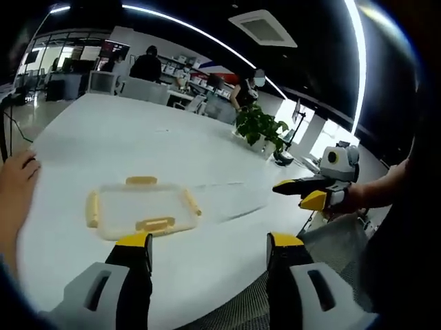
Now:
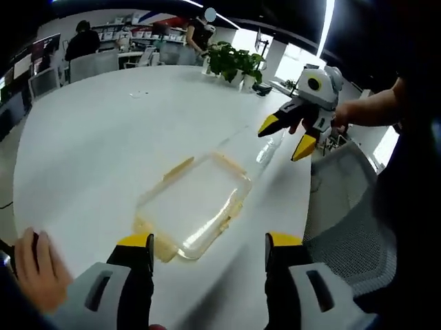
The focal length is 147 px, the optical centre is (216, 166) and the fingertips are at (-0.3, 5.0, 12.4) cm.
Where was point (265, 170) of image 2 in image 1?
[230, 221]
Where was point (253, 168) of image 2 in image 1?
[215, 216]
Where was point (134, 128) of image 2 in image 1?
[142, 150]
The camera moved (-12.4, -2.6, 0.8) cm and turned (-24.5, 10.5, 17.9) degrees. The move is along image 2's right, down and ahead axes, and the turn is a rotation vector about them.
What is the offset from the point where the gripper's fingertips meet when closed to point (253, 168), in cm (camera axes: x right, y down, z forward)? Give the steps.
In image 1: (215, 216)
Lens distortion: small
With the camera's turn undone = (215, 216) rotated by (24.5, -10.5, -17.9) degrees = (194, 154)
Disparity in x = 194 - 253 = -59 px
Pixels from centre = 194 - 216 = -22 px
Depth = (focal length * move right - pixels from centre * move ahead) / disparity = (147 * (-12.4) - (-22) * 0.8) / (-59) = (-1822.8 - (-17.6)) / (-59) = -1805.2 / (-59) = 30.6 cm
Right of the camera ~ 8.1 cm
Down from the camera ~ 0.4 cm
Offset = (right, down, depth) - fingertips = (8.1, 0.4, 30.6) - (-0.3, 5.0, 12.4) = (8.4, -4.6, 18.2) cm
Would closing now pinch that exact spot? no
